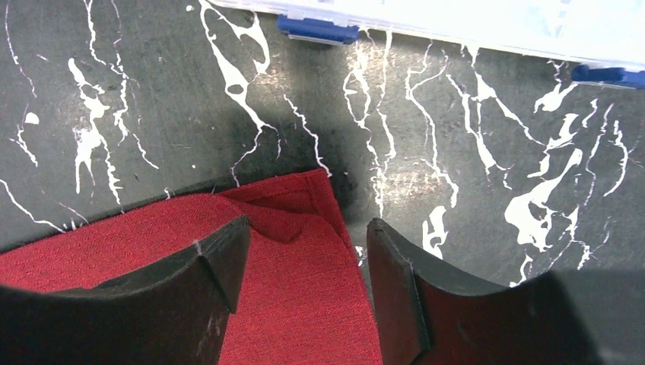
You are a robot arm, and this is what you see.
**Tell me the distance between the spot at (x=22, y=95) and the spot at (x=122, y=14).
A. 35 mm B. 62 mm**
B

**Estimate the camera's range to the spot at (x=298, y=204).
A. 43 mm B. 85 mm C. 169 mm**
C

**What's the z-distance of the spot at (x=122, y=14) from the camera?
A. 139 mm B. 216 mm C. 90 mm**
A

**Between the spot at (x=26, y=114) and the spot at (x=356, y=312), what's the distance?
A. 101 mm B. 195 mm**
B

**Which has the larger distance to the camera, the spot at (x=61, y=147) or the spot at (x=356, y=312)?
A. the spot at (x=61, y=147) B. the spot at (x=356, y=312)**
B

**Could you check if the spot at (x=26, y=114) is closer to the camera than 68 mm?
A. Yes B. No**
B

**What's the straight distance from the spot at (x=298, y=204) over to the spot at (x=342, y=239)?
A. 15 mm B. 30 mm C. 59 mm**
B

